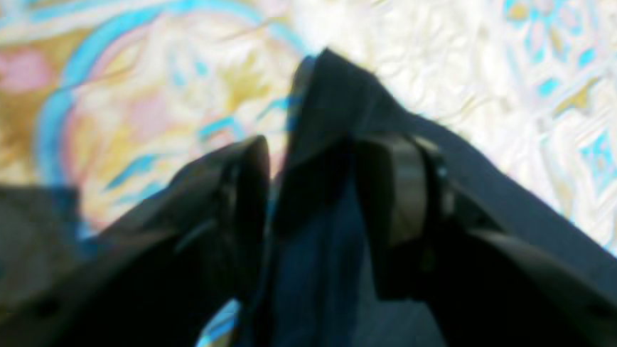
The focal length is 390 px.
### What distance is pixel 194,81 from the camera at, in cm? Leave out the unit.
10.9

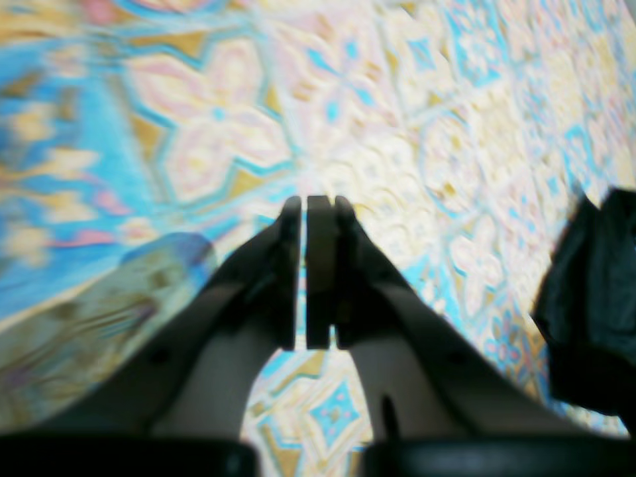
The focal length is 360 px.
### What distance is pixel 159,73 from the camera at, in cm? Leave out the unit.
16.0

